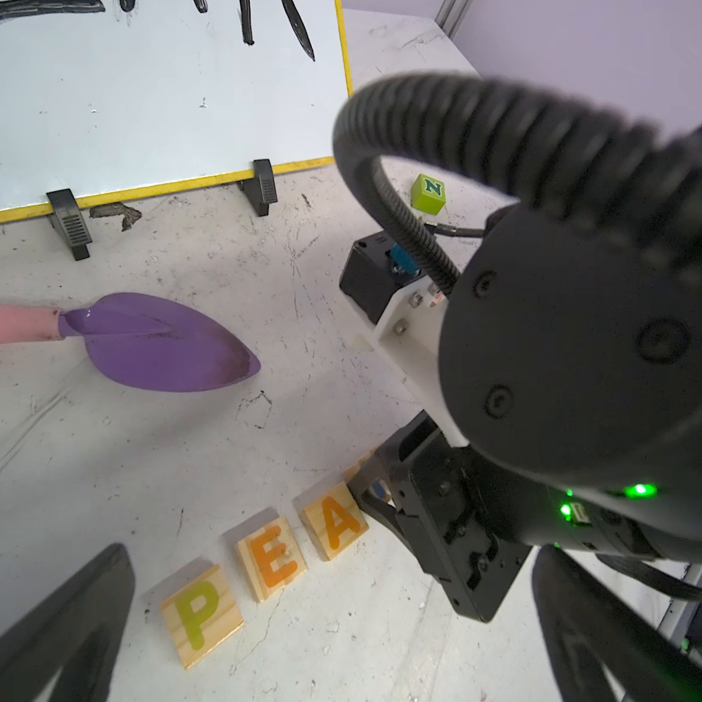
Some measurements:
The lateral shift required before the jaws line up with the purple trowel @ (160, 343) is 0.10 m to the left.
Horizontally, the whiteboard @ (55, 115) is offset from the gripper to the left.
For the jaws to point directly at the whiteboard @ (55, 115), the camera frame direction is up.
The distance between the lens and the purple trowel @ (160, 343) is 0.23 m.
